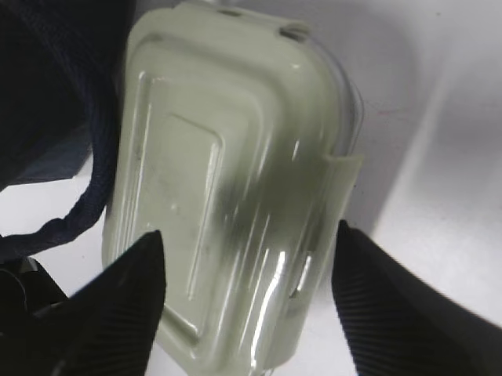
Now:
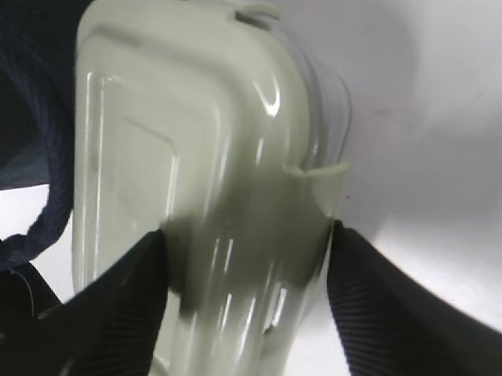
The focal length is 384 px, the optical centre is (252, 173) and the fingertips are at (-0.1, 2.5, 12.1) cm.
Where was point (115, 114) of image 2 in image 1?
[162, 110]
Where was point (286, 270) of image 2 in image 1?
[313, 241]
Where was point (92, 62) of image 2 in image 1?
[144, 65]
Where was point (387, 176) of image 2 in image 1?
[391, 167]
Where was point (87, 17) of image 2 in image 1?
[139, 26]
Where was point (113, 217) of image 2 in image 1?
[154, 200]
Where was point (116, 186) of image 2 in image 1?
[158, 173]
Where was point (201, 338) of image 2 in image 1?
[236, 298]
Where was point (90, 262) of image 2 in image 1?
[125, 244]
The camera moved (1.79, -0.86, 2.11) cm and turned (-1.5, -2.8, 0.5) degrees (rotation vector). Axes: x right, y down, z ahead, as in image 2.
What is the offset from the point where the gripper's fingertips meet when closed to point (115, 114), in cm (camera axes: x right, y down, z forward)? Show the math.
Match in image 1: (162, 110)
Lens distortion: small
Corrected for the turn = (162, 110) rotated by (1.5, 2.8, -0.5) degrees = (181, 101)
Shift in x = 181 - 115 = 66 px
Pixels from centre = 181 - 252 = -71 px
Depth = (focal length × move right - pixels from centre × move ahead) / shift = (384 × 1.79 - (-71) × 2.11) / 66 = (687.36 - (-149.81)) / 66 = 837.17 / 66 = 12.7 cm
Right of the camera = (x - centre x) × depth / focal length = (115 - 252) × 12.7 / 384 = -4.5 cm
Down from the camera = (y - centre y) × depth / focal length = (114 - 173) × 12.7 / 384 = -2.0 cm
From the fingertips = (right, down, depth) - fingertips = (-4.5, -2.0, 12.7) - (-0.1, 2.5, 12.1) = (-4.4, -4.5, 0.6) cm
Is that point where the fingertips would close? no
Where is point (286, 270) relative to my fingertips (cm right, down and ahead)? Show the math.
Match in image 1: (313, 241)
Lens distortion: small
Corrected for the turn = (313, 241) rotated by (1.5, 2.8, -0.5) degrees = (333, 231)
Shift in x = 333 - 286 = 47 px
Pixels from centre = 333 - 252 = 81 px
Depth = (focal length × move right - pixels from centre × move ahead) / shift = (384 × 1.79 - 81 × 2.11) / 47 = (687.36 - 170.91) / 47 = 516.45 / 47 = 11.0 cm
Right of the camera = (x - centre x) × depth / focal length = (286 - 252) × 11.0 / 384 = 1.0 cm
Down from the camera = (y - centre y) × depth / focal length = (270 - 173) × 11.0 / 384 = 2.8 cm
From the fingertips = (right, down, depth) - fingertips = (1.0, 2.8, 11.0) - (-0.1, 2.5, 12.1) = (1.1, 0.3, -1.1) cm
Is that point where the fingertips would close? yes
